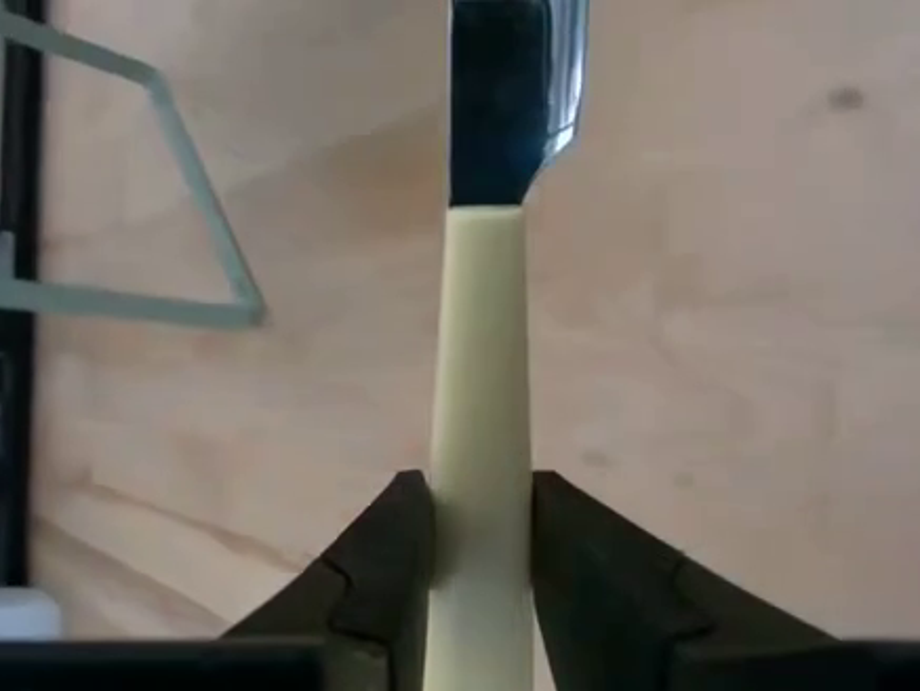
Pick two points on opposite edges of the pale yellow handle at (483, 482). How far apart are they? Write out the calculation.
Actual size ~ 1.4 cm
Endpoints: (429, 480), (528, 484)
Size in pixels = sqrt((528 - 429)**2 + (484 - 480)**2) = 99 px
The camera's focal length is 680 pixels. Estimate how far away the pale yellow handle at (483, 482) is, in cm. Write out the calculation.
Distance from the camera = focal length * actual size / size in pixels = 680 * 1.4 / 99 = 9.6 cm
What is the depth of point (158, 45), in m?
0.472
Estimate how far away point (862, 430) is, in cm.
16.2
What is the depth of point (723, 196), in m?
0.187
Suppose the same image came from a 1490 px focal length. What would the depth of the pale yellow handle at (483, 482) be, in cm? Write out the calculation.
Distance from the camera = focal length * actual size / size in pixels = 1490 * 1.4 / 99 = 21.1 cm
